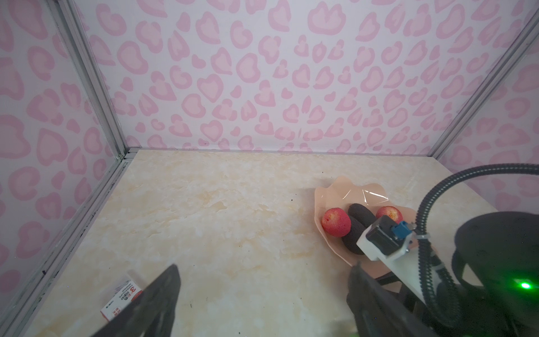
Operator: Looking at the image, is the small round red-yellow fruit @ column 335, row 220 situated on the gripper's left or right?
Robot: I'd say right.
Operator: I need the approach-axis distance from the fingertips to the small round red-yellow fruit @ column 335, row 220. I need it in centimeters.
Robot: 23.8 cm along the approach axis.
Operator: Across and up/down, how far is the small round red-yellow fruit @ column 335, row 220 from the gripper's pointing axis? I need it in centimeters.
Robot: Go 15.4 cm to the right and 17.6 cm down.
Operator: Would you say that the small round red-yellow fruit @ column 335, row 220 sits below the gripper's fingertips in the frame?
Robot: No.
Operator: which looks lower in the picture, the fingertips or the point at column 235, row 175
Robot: In the picture, the fingertips appear lower than the point at column 235, row 175.
